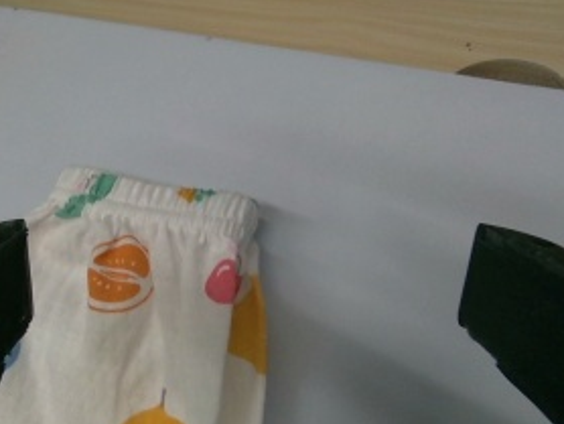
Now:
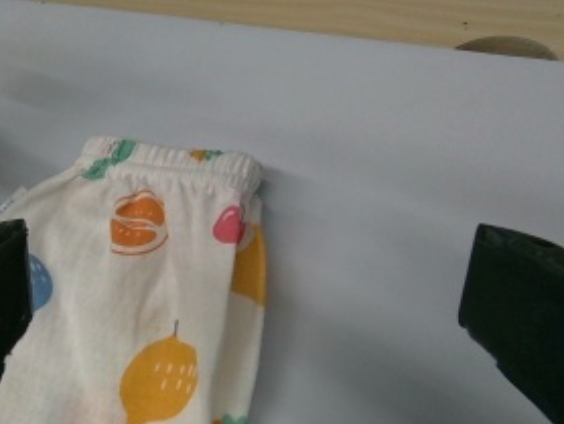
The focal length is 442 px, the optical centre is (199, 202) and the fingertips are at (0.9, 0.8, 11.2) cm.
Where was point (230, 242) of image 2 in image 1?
[225, 302]
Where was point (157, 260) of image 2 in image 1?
[141, 319]
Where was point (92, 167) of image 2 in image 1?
[67, 204]
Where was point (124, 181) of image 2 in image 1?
[103, 223]
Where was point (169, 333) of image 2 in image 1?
[155, 403]
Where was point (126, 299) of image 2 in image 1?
[106, 363]
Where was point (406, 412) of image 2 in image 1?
out of view
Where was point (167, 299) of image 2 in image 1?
[153, 363]
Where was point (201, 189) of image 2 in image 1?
[192, 237]
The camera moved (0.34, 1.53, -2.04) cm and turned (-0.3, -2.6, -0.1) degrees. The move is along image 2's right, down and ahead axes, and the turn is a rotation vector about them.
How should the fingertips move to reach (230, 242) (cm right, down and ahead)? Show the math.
Match in image 1: (225, 302)
Lens distortion: small
Corrected for the turn = (225, 302) rotated by (0.3, 2.6, 0.1) degrees = (245, 300)
Parallax in y = 300 - 242 = 58 px
Pixels from centre = 300 - 202 = 98 px
Depth = (focal length * move down - pixels from centre * move ahead) / parallax = (442 * 1.53 - 98 * (-2.04)) / 58 = (676.26 - (-199.92)) / 58 = 876.18 / 58 = 15.1 cm
Right of the camera = (x - centre x) * depth / focal length = (230 - 199) * 15.1 / 442 = 1.1 cm
Down from the camera = (y - centre y) * depth / focal length = (242 - 202) * 15.1 / 442 = 1.4 cm
Offset = (right, down, depth) - fingertips = (1.1, 1.4, 15.1) - (0.9, 0.8, 11.2) = (0.2, 0.6, 3.9) cm
Between the fingers? no
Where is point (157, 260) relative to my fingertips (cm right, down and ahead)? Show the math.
Match in image 1: (141, 319)
Lens distortion: small
Corrected for the turn = (141, 319) rotated by (0.3, 2.6, 0.1) degrees = (161, 316)
Parallax in y = 316 - 260 = 56 px
Pixels from centre = 316 - 202 = 114 px
Depth = (focal length * move down - pixels from centre * move ahead) / parallax = (442 * 1.53 - 114 * (-2.04)) / 56 = (676.26 - (-232.56)) / 56 = 908.82 / 56 = 16.2 cm
Right of the camera = (x - centre x) * depth / focal length = (157 - 199) * 16.2 / 442 = -1.5 cm
Down from the camera = (y - centre y) * depth / focal length = (260 - 202) * 16.2 / 442 = 2.1 cm
Offset = (right, down, depth) - fingertips = (-1.5, 2.1, 16.2) - (0.9, 0.8, 11.2) = (-2.4, 1.3, 5.0) cm
Between the fingers? no
